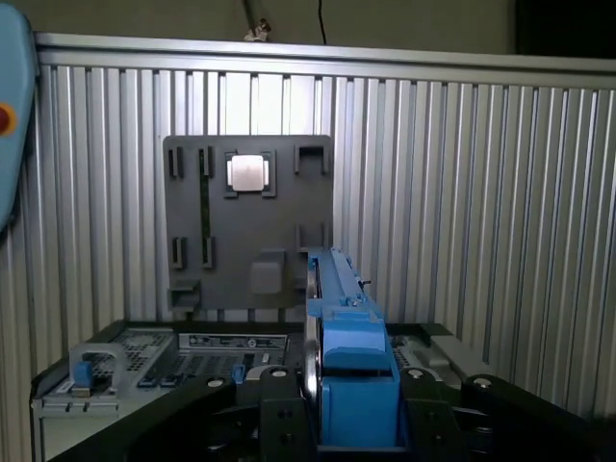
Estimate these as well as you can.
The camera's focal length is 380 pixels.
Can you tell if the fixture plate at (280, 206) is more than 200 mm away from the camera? Yep
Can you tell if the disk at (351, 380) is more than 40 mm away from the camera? Yep
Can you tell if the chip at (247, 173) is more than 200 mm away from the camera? Yep
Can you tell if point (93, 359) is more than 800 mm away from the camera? Nope
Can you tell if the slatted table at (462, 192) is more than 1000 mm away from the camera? Nope
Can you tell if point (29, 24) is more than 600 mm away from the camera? Nope
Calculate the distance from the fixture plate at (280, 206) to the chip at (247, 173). Approx. 56 mm
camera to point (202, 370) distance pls Approx. 412 mm
